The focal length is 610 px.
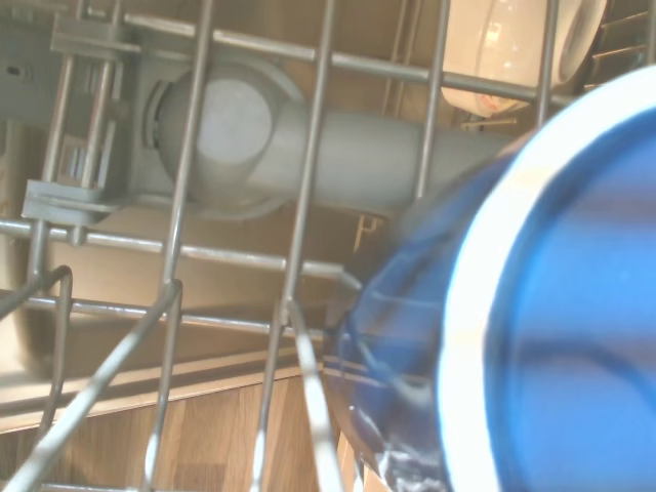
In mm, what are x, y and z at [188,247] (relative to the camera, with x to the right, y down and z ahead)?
(-40, -1, 164)

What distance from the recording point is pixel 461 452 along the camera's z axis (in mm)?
70

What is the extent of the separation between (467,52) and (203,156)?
11.16 inches

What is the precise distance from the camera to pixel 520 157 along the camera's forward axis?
77 mm

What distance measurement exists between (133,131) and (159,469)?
2.428 ft

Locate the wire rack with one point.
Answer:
(295, 250)

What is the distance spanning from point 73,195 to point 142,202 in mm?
25

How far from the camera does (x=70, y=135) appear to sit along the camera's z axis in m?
0.164

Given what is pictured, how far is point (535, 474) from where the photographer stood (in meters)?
0.073

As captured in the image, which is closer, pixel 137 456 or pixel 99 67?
pixel 99 67

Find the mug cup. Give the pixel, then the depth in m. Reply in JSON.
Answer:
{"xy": [554, 309], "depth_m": 0.077}

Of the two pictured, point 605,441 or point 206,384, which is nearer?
point 605,441

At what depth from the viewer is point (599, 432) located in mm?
77

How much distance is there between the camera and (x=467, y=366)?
2.82 inches

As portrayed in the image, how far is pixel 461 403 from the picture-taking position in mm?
71

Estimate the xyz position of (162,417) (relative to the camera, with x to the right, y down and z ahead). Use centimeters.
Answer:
(-5.6, 5.4, 19.7)

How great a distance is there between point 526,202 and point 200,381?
405 millimetres

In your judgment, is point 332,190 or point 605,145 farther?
point 332,190

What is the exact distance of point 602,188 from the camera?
0.259ft
